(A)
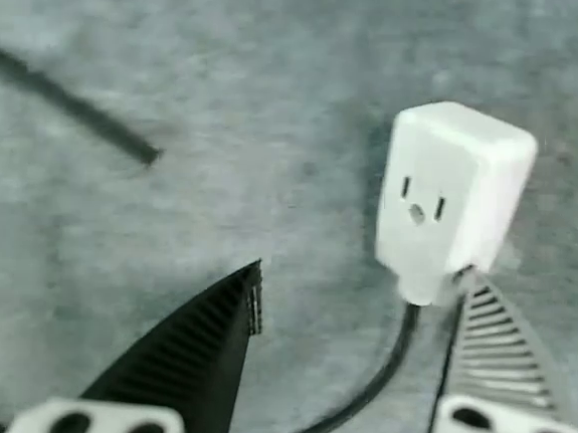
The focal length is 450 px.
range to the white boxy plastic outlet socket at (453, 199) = 0.106 m.
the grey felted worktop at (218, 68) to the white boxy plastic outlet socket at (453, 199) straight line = 0.067 m.
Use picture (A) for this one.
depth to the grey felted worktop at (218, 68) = 0.117 m.
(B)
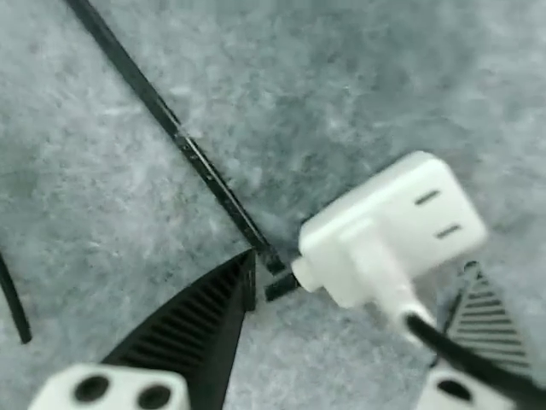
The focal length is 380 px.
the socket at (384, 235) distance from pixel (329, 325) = 0.056 m.
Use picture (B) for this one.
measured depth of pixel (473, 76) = 0.111 m.
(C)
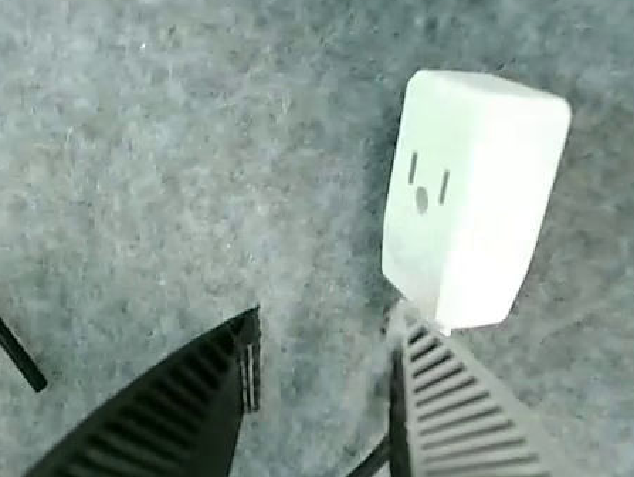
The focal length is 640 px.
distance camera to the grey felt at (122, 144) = 0.160 m.
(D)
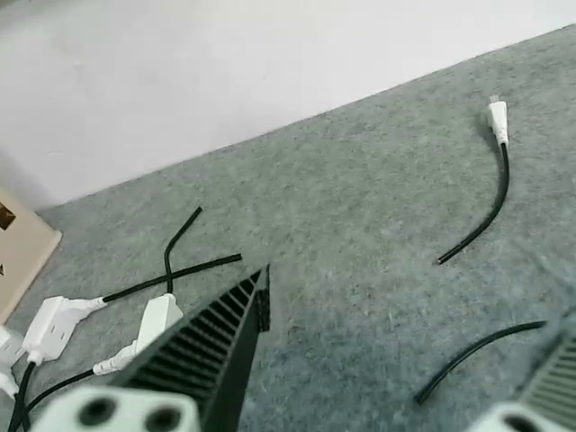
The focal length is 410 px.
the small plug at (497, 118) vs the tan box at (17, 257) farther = The tan box.
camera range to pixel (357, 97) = 0.466 m.
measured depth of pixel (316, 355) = 0.254 m.
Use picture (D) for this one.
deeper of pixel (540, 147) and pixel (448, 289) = Pixel (540, 147).
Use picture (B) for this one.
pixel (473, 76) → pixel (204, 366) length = 0.106 m.
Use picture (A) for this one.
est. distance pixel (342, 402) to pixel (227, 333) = 0.088 m.
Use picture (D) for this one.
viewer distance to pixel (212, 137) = 0.494 m.
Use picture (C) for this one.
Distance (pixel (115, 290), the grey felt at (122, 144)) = 0.041 m.
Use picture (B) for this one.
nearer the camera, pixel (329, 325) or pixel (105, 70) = Pixel (105, 70).
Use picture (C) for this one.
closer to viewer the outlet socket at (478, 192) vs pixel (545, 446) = Pixel (545, 446).
